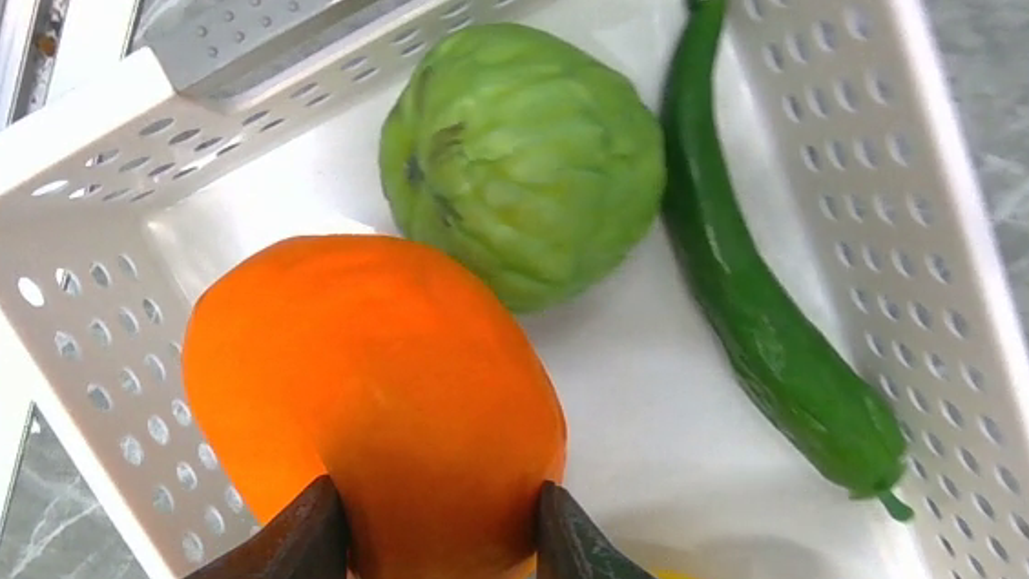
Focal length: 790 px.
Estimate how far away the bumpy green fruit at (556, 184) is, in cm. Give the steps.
True size ~ 6.7 cm
Opposite edges: (409, 83), (638, 241)
Apparent size = sqrt((638 - 409)**2 + (241 - 83)**2) = 278 px
Distance from the camera = focal length * true size / apparent size = 790 * 6.7 / 278 = 19.0 cm
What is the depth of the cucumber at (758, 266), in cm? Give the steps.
True size ~ 14.4 cm
Opposite edges: (674, 56), (848, 492)
Apparent size = sqrt((848 - 674)**2 + (492 - 56)**2) = 469 px
Distance from the camera = focal length * true size / apparent size = 790 * 14.4 / 469 = 24.3 cm
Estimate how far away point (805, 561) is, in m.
0.279
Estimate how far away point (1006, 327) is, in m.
0.179
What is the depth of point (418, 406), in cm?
12.8
